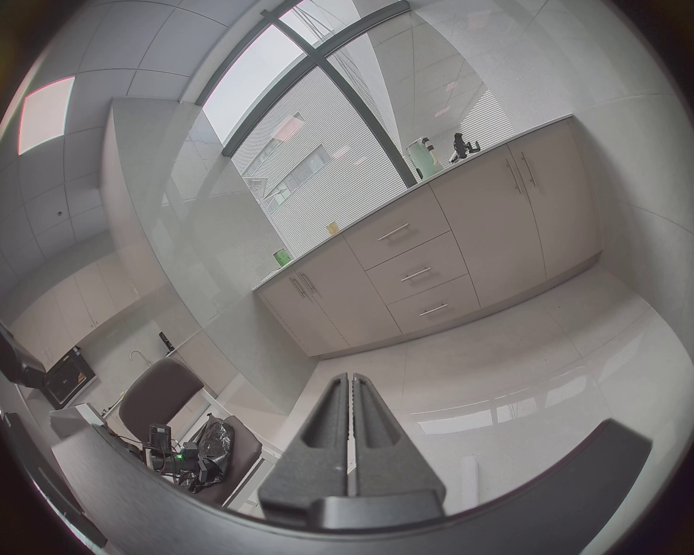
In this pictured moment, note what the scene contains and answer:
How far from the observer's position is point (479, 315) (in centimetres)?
88.8

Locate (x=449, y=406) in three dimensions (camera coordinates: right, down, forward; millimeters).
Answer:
(416, 523, 614)

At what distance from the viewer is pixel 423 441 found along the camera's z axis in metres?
0.541

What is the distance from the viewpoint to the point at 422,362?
0.905 meters

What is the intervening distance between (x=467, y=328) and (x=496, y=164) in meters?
0.815

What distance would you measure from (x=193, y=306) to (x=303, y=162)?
1.239 meters

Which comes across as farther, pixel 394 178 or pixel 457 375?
pixel 394 178

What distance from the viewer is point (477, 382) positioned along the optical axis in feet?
2.048

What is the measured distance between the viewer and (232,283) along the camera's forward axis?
1.124 m

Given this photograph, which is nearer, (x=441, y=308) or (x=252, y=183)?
(x=441, y=308)

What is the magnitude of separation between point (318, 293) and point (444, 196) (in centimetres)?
81.8

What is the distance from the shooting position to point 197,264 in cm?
95.5

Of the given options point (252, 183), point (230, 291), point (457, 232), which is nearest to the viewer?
point (457, 232)

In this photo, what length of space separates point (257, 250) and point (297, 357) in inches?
35.25

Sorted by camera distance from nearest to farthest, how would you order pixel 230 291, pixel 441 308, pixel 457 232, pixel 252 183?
pixel 457 232
pixel 441 308
pixel 230 291
pixel 252 183

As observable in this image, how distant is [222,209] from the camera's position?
122.6cm

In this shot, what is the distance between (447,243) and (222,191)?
1647 millimetres

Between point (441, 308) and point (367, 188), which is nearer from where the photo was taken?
point (441, 308)

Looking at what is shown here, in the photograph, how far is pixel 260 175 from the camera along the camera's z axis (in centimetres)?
143.1

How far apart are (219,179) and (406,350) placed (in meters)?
1.927

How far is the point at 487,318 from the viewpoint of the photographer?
86.4 centimetres

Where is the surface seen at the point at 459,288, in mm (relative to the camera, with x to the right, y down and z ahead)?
(535, 48, 812)

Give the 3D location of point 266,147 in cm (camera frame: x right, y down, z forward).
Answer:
(-67.9, -109.4, 129.0)
